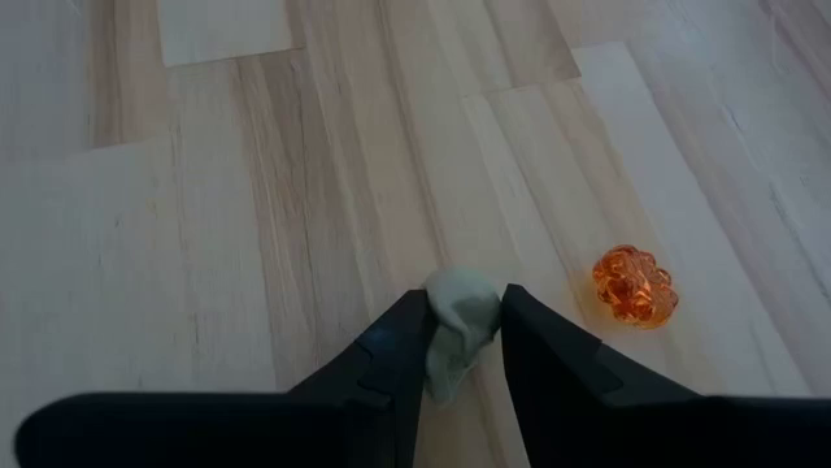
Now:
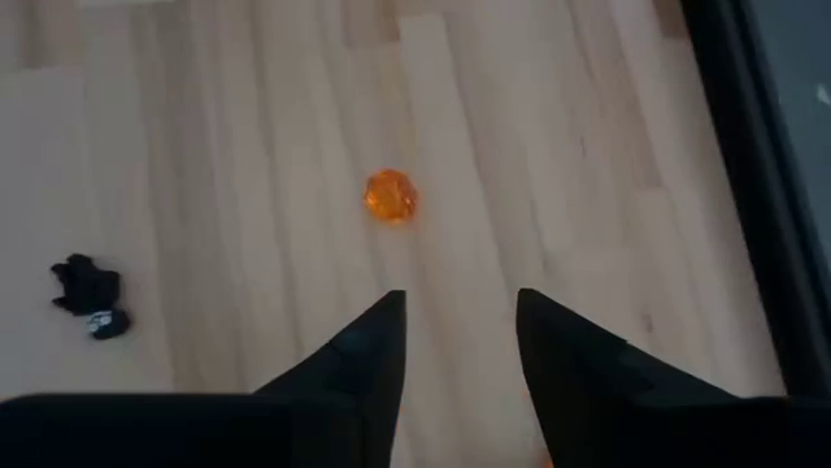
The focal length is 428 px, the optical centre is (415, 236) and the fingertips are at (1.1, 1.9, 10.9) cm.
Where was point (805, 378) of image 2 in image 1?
out of view
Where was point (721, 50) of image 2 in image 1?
out of view
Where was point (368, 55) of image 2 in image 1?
[543, 97]
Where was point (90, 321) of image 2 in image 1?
out of view
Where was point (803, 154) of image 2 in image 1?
out of view
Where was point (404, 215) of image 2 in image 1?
[659, 313]
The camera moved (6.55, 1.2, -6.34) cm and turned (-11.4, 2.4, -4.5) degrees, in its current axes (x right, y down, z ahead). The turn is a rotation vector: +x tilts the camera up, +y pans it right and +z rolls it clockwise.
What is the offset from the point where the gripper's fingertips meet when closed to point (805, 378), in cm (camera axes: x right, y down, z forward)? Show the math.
In image 1: out of view, so can't triangulate
Estimated depth: about 20.1 cm
Right of the camera: about 18.6 cm
Down from the camera: about 6.8 cm
Offset = (right, down, depth) - fingertips = (18.6, 6.8, 20.1) - (1.1, 1.9, 10.9) = (17.5, 4.9, 9.2) cm
Is that point where the fingertips would close? no
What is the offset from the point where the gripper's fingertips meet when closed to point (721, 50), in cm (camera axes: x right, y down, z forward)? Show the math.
In image 1: out of view, so can't triangulate
Estimated depth: about 21.3 cm
Right of the camera: about 15.5 cm
Down from the camera: about -9.4 cm
Offset = (right, down, depth) - fingertips = (15.5, -9.4, 21.3) - (1.1, 1.9, 10.9) = (14.4, -11.3, 10.4) cm
Is that point where the fingertips would close? no
